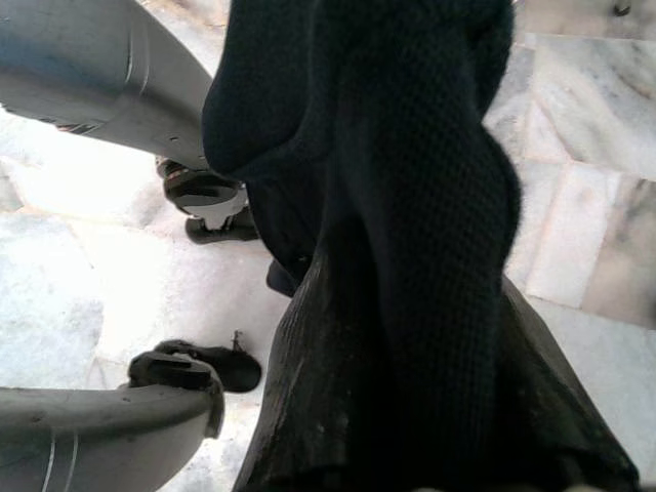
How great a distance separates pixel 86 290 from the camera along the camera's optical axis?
2.363 feet

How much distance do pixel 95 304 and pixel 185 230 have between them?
7.86 inches

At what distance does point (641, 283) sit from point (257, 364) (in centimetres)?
73.9

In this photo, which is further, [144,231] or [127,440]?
[144,231]

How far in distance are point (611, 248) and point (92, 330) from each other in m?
0.973

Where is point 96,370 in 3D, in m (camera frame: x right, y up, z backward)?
(-0.396, -0.219, -0.699)

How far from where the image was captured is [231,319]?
0.716 metres

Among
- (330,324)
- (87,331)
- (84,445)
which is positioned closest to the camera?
(330,324)

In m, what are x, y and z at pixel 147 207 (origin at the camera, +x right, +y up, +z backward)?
(-0.328, 0.062, -0.742)

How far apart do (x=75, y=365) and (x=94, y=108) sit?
0.624 m

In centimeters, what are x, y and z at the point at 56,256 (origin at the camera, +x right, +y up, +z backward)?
(-48.5, -2.6, -73.1)

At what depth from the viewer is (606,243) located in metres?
0.804

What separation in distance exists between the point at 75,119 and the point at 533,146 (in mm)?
834

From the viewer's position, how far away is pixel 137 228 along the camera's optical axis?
0.737 metres

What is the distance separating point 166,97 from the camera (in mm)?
264

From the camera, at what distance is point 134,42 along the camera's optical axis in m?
0.231

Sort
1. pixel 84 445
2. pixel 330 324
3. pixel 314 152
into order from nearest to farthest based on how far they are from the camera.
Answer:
pixel 330 324
pixel 314 152
pixel 84 445

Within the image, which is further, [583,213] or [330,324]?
[583,213]

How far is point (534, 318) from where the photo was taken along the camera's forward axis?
0.236ft

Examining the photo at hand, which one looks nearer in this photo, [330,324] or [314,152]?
[330,324]

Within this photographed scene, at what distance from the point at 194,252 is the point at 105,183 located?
0.212 metres

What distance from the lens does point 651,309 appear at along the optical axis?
783mm

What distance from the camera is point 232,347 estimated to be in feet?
2.327
